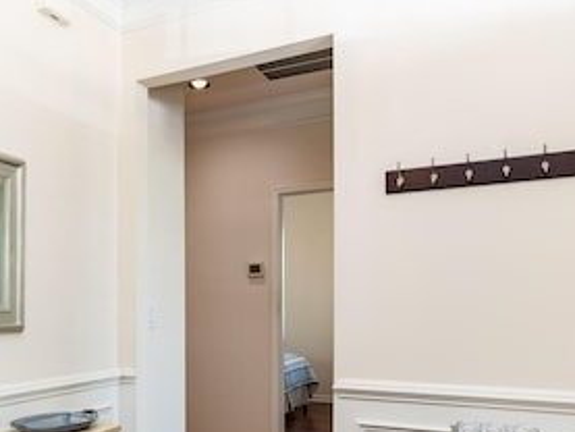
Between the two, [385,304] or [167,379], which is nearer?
[385,304]

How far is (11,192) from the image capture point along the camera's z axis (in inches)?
92.4

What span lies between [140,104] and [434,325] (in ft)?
6.02

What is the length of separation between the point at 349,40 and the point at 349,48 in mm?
37

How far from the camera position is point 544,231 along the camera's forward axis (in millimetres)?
2448

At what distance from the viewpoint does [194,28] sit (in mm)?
3087

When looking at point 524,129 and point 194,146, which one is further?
point 194,146

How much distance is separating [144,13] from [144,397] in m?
2.03

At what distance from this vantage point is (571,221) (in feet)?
7.97

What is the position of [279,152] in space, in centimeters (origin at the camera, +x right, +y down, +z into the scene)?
(-11, -49, 497)

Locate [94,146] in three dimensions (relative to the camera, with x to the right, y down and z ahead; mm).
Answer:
(-991, -356, 2963)

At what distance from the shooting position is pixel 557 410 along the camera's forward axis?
234cm

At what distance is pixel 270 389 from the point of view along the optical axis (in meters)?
4.67

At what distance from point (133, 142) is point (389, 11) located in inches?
52.9

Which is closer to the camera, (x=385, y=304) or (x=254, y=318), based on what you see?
(x=385, y=304)

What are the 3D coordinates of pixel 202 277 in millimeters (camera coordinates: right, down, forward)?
(-741, 525, 4997)

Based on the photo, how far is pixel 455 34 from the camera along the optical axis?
267cm

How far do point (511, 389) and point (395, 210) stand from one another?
0.83 meters

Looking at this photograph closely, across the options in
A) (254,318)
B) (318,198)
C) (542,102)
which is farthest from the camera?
(318,198)

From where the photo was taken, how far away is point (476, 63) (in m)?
2.62

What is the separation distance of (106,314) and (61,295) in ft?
1.26

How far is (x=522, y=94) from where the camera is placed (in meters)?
2.56

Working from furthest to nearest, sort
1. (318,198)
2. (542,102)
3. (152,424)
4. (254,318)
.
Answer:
(318,198) > (254,318) > (152,424) > (542,102)
